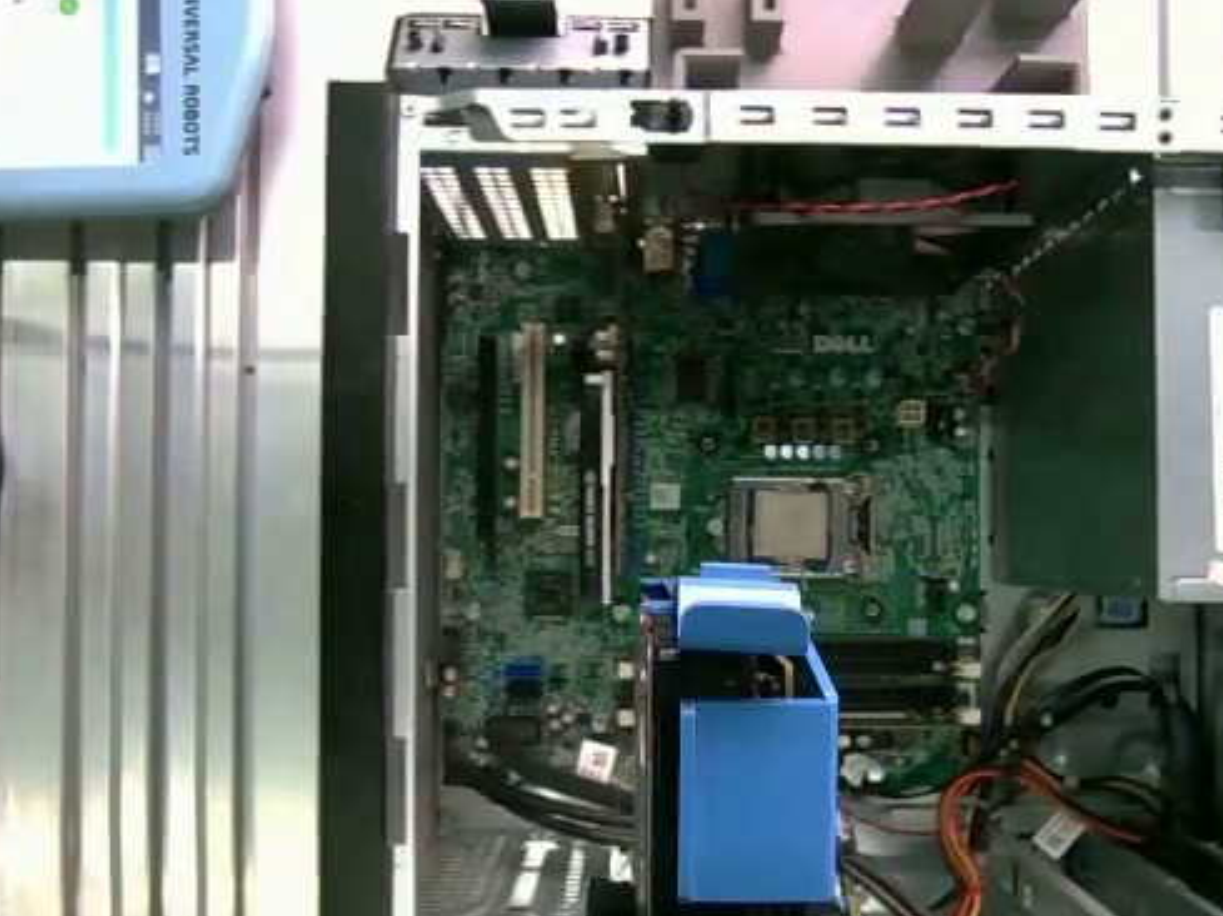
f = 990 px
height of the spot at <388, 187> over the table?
171 millimetres
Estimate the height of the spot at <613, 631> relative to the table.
18 millimetres
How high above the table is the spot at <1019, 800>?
41 millimetres
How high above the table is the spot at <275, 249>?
0 millimetres
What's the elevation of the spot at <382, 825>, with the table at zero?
172 millimetres
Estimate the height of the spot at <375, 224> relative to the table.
173 millimetres
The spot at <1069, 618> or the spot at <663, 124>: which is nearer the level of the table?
The spot at <1069, 618>
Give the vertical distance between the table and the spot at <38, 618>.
0 millimetres
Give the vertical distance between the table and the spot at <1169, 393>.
157 millimetres
